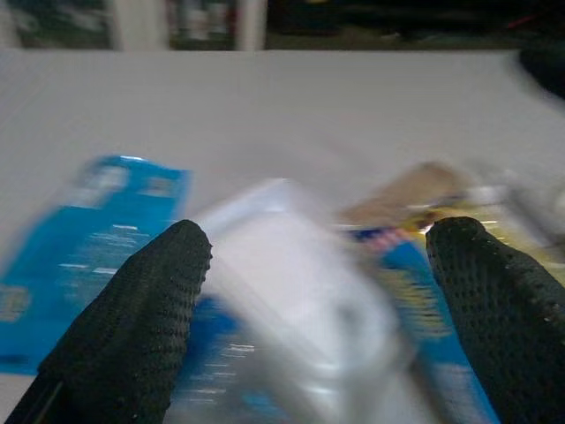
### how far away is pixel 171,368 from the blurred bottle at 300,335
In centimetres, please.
They're about 11.0 centimetres apart.

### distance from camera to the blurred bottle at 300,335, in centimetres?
Roughly 17.7 centimetres.

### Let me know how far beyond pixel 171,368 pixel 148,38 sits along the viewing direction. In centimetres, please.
Pixel 148,38 is 91.2 centimetres farther back.

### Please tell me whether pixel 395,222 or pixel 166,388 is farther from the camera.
Pixel 395,222 is the farther one.

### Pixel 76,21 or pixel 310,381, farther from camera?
Pixel 76,21 sits farther back.

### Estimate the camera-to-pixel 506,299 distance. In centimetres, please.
Estimated at 7.0 centimetres.

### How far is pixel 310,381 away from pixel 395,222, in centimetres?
I get 9.7 centimetres.

